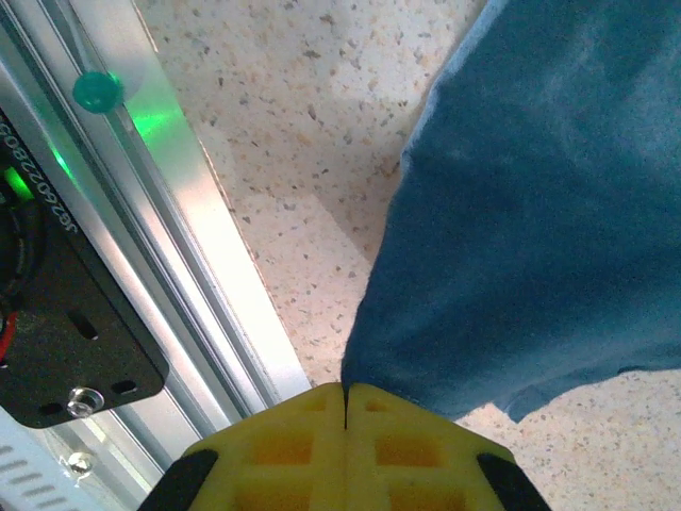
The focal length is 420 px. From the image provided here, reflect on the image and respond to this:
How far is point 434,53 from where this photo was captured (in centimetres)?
13.7

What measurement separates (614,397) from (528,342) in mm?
107

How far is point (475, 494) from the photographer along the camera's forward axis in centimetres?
5.4

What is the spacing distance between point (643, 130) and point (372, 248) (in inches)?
4.22

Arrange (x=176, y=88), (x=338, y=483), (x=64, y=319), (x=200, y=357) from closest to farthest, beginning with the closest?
(x=338, y=483) → (x=176, y=88) → (x=64, y=319) → (x=200, y=357)

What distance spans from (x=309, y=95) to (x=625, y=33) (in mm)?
106

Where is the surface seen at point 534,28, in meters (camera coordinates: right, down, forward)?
(0.063, -0.073, 0.132)

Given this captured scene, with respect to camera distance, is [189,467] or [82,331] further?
[82,331]

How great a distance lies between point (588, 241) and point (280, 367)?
14.7 cm

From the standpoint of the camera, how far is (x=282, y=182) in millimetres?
153

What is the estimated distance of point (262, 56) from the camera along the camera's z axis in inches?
5.25

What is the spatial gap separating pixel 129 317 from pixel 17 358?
0.048 meters

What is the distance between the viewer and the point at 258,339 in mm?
193

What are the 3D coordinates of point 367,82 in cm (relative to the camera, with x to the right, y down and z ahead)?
(0.9, -5.8, 14.0)

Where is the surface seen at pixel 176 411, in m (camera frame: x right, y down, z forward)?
(-0.081, 0.077, 0.202)

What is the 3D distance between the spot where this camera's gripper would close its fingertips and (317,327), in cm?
9.1

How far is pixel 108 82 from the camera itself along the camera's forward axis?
142 millimetres

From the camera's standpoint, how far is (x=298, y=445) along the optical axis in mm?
71

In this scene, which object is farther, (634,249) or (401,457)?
(634,249)

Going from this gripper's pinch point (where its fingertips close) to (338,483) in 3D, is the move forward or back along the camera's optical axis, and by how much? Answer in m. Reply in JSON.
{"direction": "back", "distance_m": 0.037}

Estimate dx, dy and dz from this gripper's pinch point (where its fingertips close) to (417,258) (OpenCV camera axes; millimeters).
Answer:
(26, -33, 55)

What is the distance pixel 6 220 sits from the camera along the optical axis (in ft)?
0.422

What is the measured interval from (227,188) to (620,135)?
145 millimetres

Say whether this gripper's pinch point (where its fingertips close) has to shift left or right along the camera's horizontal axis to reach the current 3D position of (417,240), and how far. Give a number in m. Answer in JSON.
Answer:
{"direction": "right", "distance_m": 0.027}

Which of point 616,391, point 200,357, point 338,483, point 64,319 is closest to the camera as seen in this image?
point 338,483

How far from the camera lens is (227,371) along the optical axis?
20.0cm
